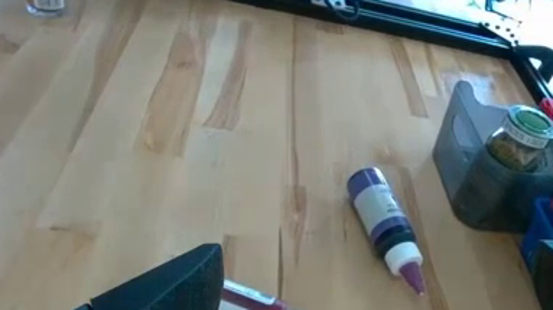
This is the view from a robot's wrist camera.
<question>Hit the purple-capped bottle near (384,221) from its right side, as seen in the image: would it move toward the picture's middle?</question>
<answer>yes</answer>
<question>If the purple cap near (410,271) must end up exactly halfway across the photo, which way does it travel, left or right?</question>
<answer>left</answer>
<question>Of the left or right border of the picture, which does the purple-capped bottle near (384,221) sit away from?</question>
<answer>left</answer>
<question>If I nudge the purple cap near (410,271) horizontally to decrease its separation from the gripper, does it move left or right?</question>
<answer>left</answer>
